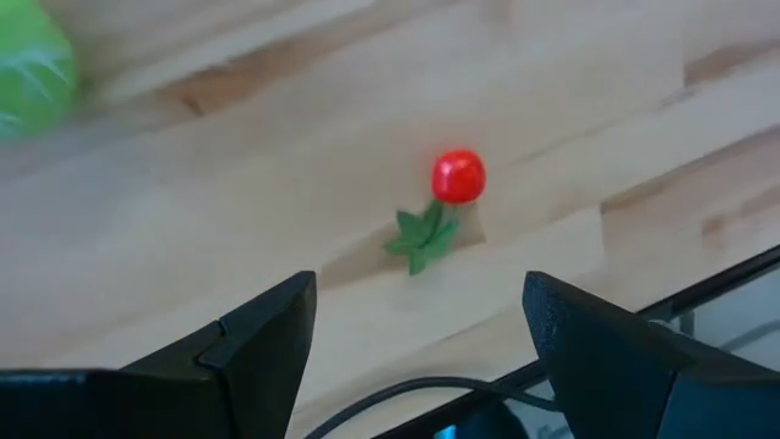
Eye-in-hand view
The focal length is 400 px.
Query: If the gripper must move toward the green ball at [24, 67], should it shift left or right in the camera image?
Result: Left.
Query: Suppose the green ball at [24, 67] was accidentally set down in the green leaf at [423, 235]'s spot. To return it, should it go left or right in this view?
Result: Left.
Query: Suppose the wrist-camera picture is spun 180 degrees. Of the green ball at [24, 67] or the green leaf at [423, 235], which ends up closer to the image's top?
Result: The green leaf.
